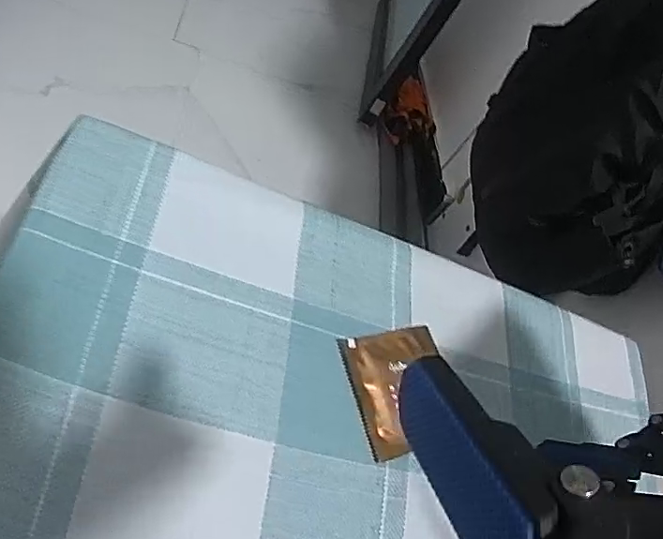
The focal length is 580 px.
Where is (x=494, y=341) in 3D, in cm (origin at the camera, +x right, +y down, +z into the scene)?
(9.7, 4.3, 32.8)

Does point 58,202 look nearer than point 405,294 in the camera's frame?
Yes

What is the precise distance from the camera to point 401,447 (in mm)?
257

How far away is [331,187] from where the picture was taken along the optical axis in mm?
962

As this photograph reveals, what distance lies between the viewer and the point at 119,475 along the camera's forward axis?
0.627ft

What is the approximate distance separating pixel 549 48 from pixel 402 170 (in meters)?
0.458

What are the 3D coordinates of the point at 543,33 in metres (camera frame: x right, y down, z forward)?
(0.273, -0.267, 0.627)

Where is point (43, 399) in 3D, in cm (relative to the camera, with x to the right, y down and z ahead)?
(-10.2, 5.1, 18.9)

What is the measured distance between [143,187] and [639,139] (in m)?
0.410

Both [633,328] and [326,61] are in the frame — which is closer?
[633,328]

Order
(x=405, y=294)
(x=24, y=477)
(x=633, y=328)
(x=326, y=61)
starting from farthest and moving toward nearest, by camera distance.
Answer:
1. (x=326, y=61)
2. (x=633, y=328)
3. (x=405, y=294)
4. (x=24, y=477)

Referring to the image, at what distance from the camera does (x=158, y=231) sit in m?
0.251

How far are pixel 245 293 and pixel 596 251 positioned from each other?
374 mm

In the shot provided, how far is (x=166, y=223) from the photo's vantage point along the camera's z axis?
255 mm

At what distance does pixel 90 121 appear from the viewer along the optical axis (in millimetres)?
262

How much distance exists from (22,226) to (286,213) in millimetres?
131

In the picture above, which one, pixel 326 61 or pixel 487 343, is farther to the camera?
pixel 326 61

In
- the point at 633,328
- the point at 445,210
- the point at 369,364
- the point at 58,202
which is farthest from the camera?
the point at 445,210

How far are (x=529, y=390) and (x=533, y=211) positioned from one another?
10.41 inches

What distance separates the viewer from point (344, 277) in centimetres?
29.3

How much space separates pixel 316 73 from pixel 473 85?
0.333 metres

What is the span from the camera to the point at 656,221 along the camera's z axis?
1.537 ft

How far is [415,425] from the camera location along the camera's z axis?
4.30 inches
